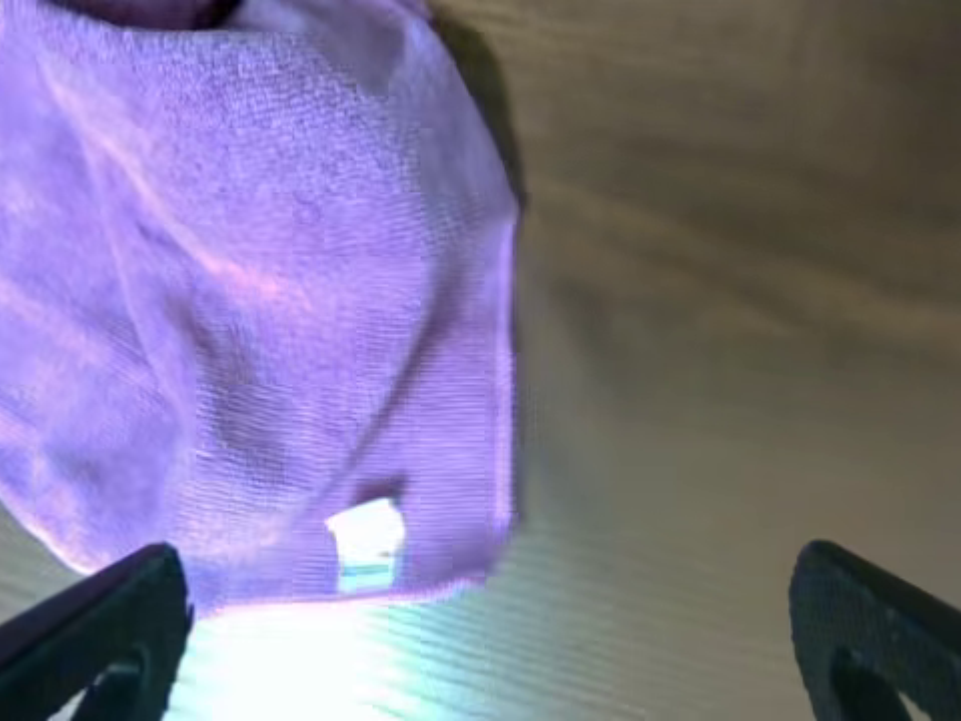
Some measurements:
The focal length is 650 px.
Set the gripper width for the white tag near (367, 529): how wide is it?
22 millimeters
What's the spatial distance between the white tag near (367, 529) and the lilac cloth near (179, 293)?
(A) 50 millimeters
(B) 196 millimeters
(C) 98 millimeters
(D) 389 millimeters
(C)
